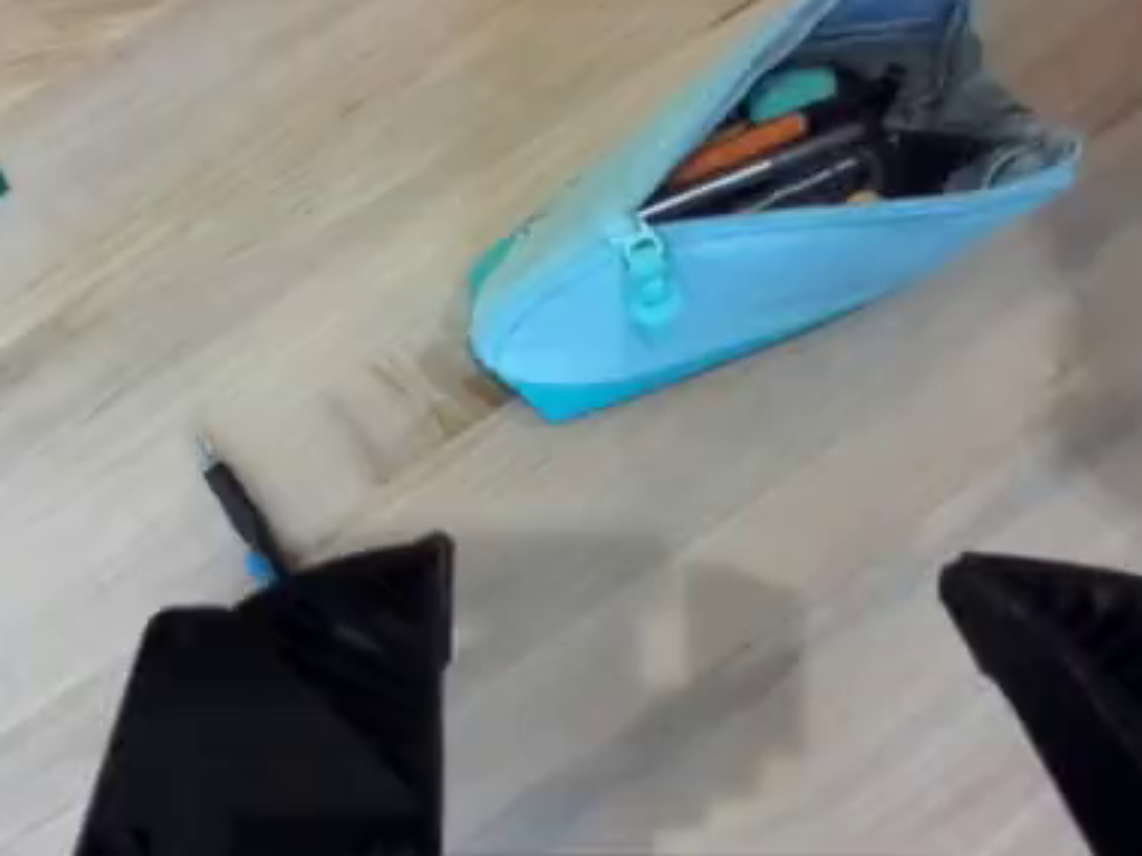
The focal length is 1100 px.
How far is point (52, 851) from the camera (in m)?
0.44
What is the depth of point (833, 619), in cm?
45.4
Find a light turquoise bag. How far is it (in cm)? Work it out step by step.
Position in the image: (625, 302)
Opposite edges: (497, 375), (981, 52)
Apparent size = √((981 − 497)² + (375 − 52)²) = 582 px
Real size ≈ 22.9 cm
Depth = focal length × real size / apparent size = 1100 × 22.9 / 582 = 43.3 cm
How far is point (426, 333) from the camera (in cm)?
46.8
